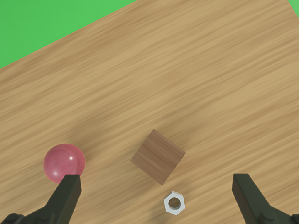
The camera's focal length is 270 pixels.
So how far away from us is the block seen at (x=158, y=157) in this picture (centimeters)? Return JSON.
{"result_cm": 24.6}
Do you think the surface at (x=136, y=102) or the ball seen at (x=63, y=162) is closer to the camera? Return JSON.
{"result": "ball seen at (x=63, y=162)"}
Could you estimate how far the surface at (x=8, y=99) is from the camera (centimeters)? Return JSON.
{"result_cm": 29.7}
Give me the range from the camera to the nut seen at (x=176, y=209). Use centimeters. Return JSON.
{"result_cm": 26.8}
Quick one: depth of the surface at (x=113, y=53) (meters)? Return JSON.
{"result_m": 0.296}
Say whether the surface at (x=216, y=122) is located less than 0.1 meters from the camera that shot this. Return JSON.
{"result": false}
